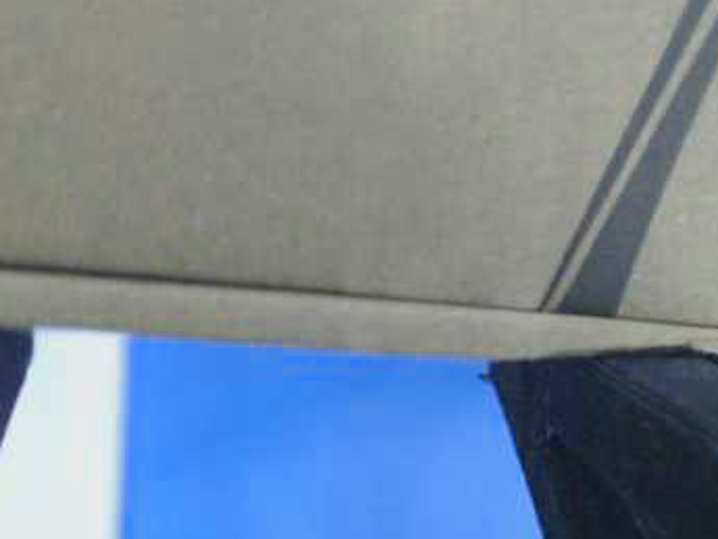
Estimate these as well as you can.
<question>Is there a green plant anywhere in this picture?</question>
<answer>No, there isn't.</answer>
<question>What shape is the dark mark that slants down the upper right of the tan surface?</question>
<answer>It is a long, narrow band that widens toward the bottom, with a thin strip alongside it.</answer>
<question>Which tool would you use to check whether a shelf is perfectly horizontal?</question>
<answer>A spirit level</answer>
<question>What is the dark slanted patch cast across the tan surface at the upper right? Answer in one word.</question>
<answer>Shadow</answer>
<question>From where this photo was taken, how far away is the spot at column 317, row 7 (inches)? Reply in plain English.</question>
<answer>Somewhere near 4.6 inches.</answer>
